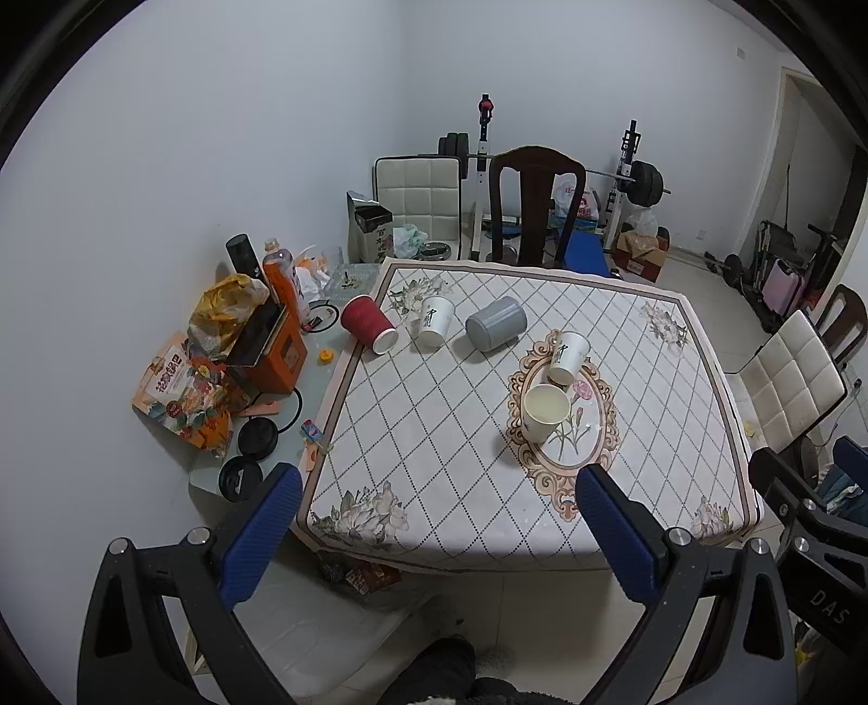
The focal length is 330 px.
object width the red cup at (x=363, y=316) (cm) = 7.4
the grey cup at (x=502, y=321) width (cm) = 7.8
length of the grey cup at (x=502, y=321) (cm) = 12.3
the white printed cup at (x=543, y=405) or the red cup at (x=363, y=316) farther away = red cup
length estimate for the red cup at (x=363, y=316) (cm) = 13.0
